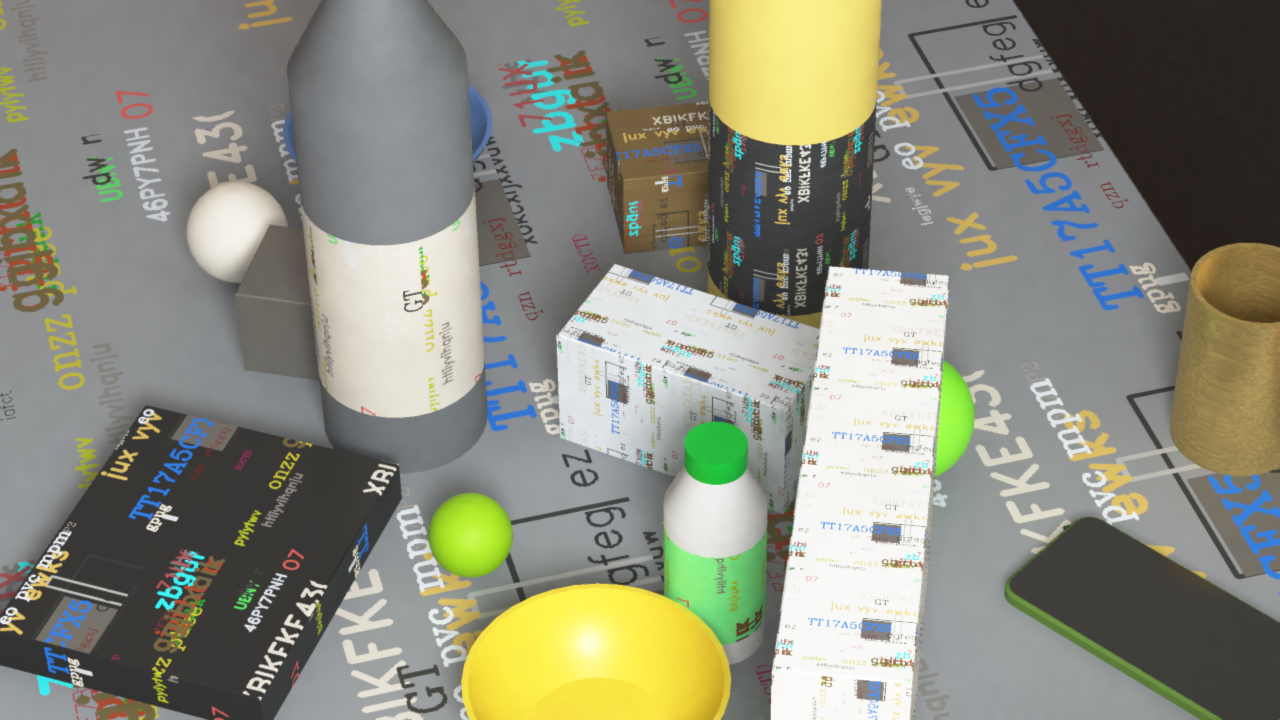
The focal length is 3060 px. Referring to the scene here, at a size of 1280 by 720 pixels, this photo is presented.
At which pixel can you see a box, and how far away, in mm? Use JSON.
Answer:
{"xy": [864, 502], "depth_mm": 1319}

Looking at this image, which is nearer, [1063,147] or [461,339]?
[461,339]

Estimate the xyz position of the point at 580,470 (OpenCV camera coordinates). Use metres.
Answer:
(-0.031, 0.058, 1.613)

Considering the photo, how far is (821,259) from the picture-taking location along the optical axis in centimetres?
162.2

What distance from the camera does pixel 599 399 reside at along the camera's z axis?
159.8 cm

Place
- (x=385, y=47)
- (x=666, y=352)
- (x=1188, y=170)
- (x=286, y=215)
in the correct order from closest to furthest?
1. (x=385, y=47)
2. (x=666, y=352)
3. (x=286, y=215)
4. (x=1188, y=170)

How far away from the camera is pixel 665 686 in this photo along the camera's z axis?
4.870ft

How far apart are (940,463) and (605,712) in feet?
0.749

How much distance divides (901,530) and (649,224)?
1.533ft

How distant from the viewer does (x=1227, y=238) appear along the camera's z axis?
2257 millimetres

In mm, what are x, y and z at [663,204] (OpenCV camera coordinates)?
(13, -88, 1728)

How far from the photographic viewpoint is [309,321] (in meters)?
1.640

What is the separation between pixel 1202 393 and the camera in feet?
5.187

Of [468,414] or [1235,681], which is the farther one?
[468,414]

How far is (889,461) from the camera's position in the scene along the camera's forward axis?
1338 mm

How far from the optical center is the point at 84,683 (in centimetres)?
149.7

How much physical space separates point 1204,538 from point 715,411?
0.260 metres

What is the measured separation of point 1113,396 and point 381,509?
401 mm
